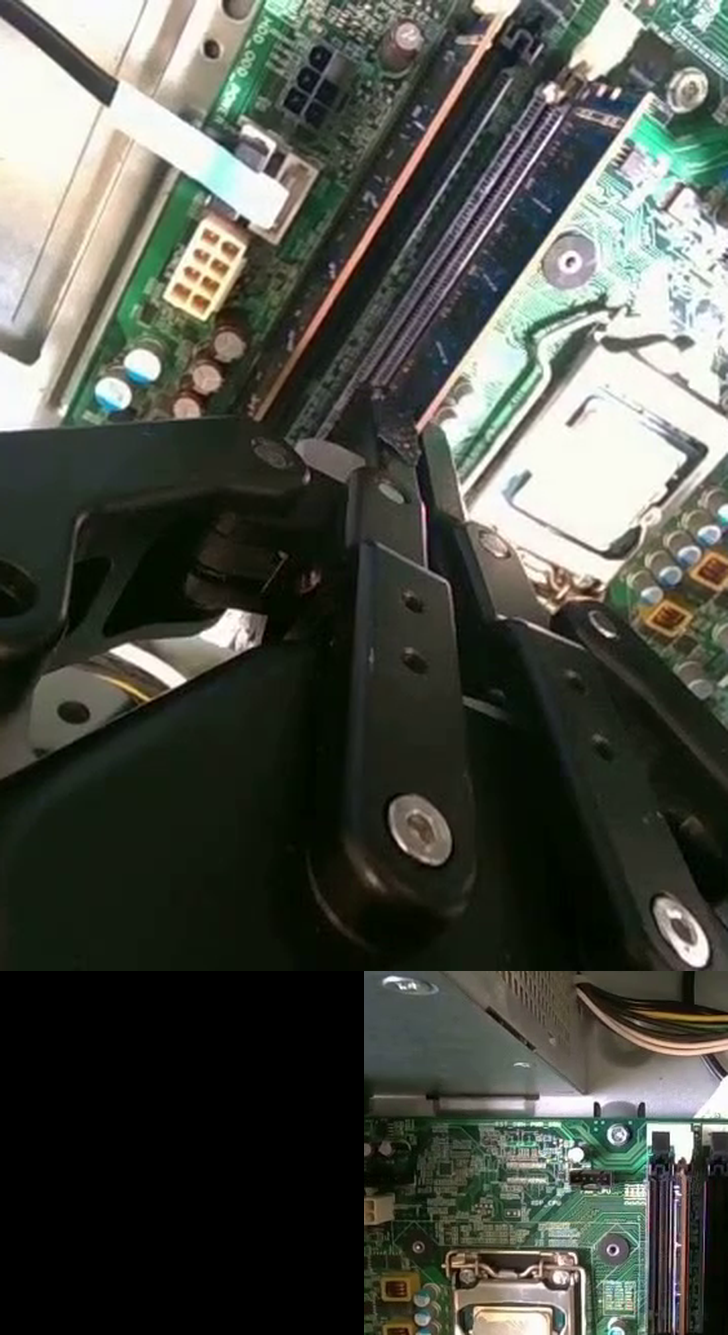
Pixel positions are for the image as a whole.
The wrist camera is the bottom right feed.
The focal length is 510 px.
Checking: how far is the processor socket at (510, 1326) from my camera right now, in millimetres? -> 194 mm
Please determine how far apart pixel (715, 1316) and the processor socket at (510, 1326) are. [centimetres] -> 7.7 cm
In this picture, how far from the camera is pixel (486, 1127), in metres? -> 0.199 m
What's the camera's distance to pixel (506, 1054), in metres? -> 0.114 m
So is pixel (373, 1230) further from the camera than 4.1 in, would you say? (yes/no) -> yes
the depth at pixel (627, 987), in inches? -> 7.7 in
